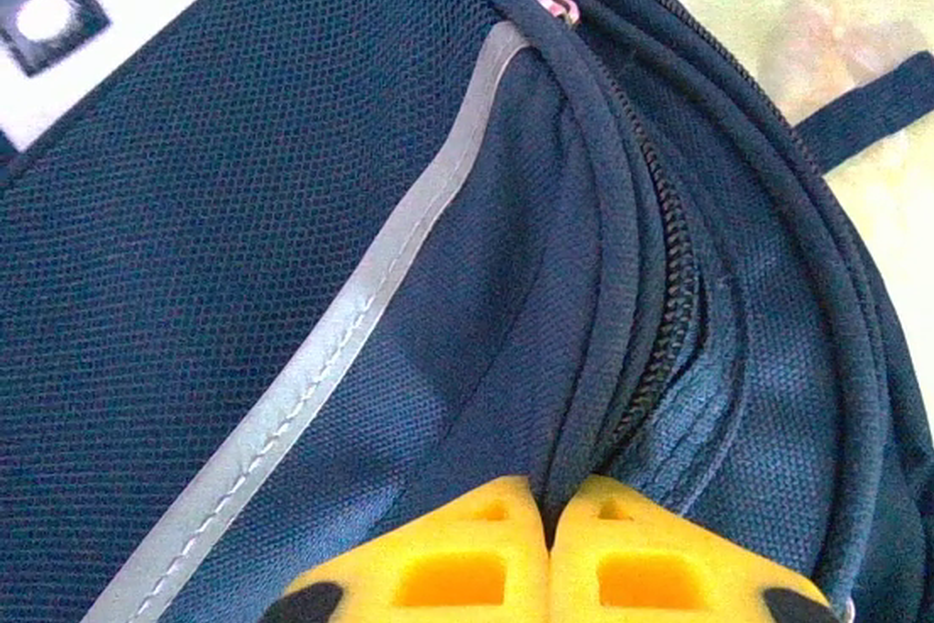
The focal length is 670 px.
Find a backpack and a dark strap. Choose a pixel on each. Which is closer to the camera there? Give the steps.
Backpack: at (434, 215), depth ≈ 13.3 cm
Dark strap: at (882, 107), depth ≈ 27.9 cm
Compare the depths: 13.3 < 27.9
Closer: backpack
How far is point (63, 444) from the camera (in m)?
0.15
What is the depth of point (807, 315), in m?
0.10
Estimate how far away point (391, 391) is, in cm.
13.4
